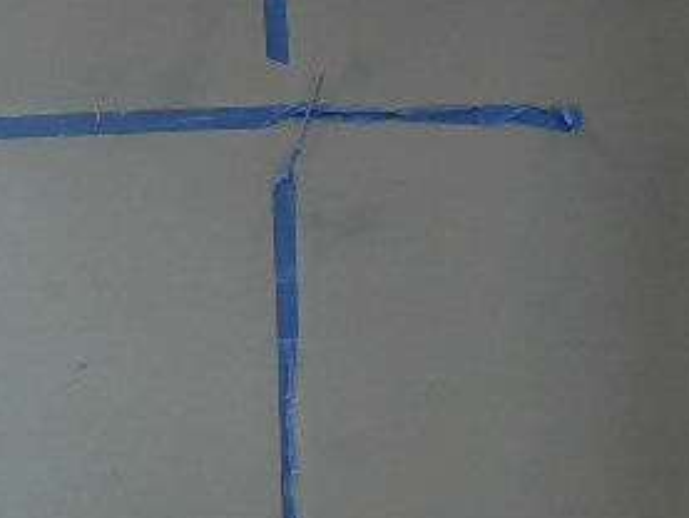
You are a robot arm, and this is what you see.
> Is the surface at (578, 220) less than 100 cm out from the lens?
yes
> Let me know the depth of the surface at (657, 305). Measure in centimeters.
The depth at the surface at (657, 305) is 54.0 cm.
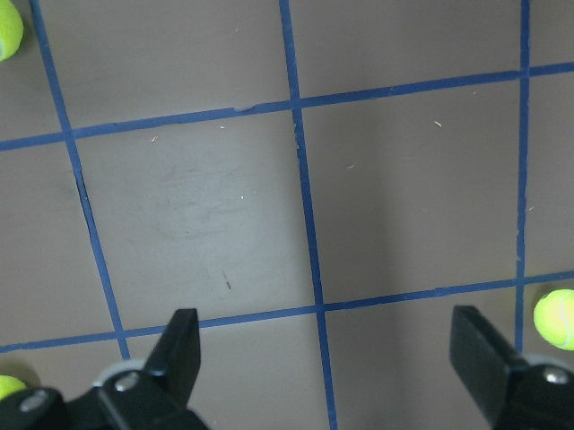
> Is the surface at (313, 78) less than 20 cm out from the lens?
no
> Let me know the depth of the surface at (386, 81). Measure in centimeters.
The depth at the surface at (386, 81) is 43.1 cm.
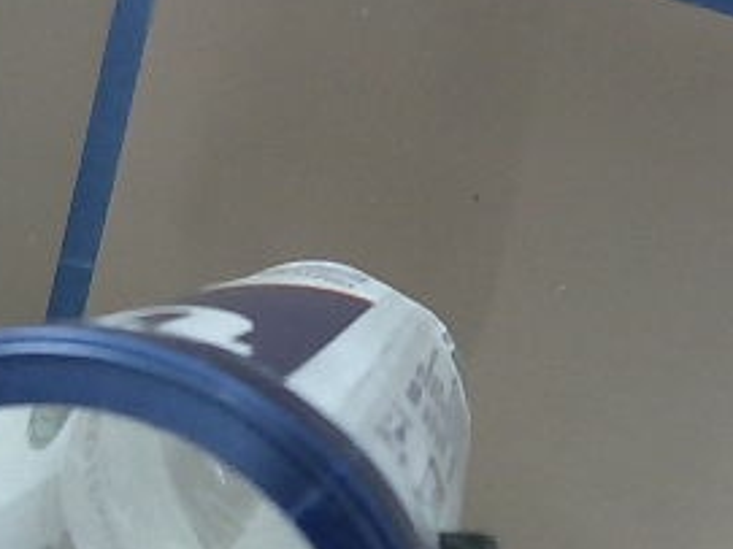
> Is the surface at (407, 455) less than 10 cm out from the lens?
no
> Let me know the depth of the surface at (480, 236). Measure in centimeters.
The depth at the surface at (480, 236) is 35.8 cm.
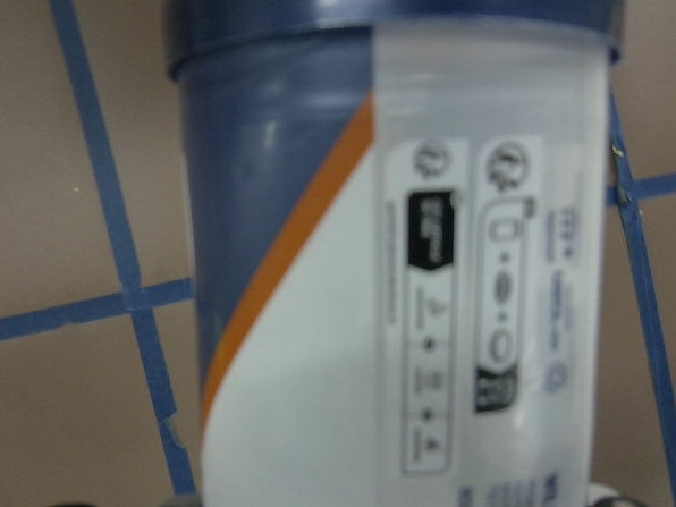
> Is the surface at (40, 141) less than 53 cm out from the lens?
yes
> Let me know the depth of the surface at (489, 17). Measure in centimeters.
The depth at the surface at (489, 17) is 8.0 cm.
